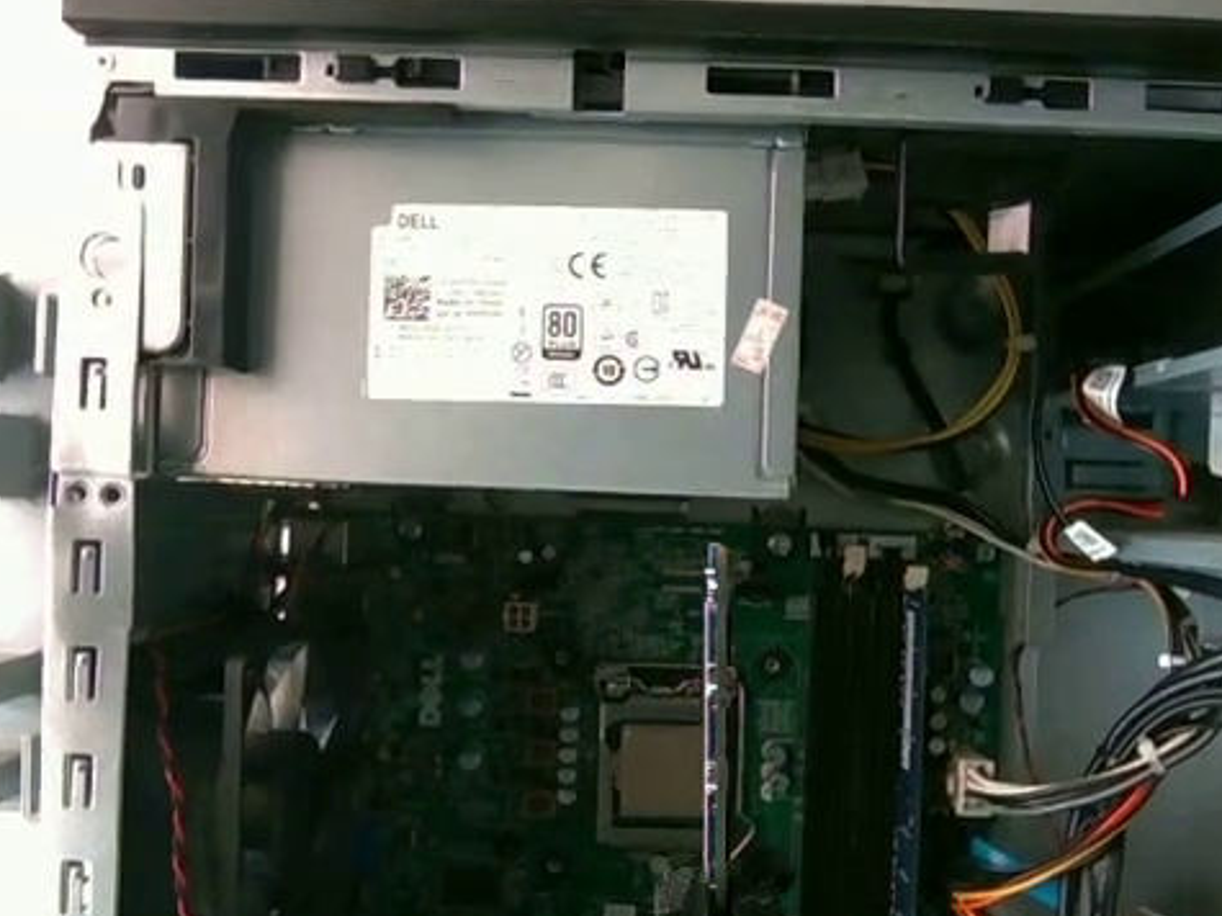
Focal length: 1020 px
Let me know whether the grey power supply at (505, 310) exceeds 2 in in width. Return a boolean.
true
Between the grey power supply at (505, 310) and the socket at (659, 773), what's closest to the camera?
the grey power supply
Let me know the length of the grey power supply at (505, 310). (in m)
Looks like 0.119 m.
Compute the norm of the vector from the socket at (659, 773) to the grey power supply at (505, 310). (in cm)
Looks like 19.5 cm.
